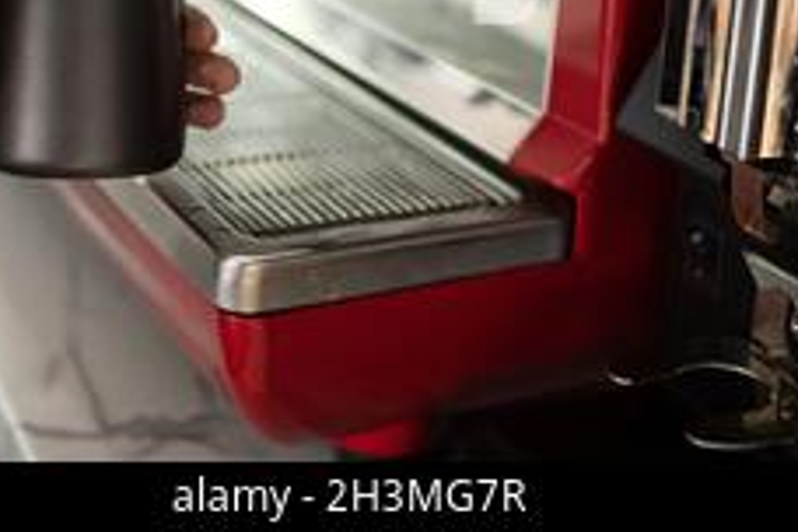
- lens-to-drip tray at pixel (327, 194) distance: 121.1 centimeters
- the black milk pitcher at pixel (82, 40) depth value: 106.5 centimeters
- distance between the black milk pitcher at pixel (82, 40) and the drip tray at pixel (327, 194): 19.8 centimeters
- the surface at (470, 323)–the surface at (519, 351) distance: 3.5 centimeters
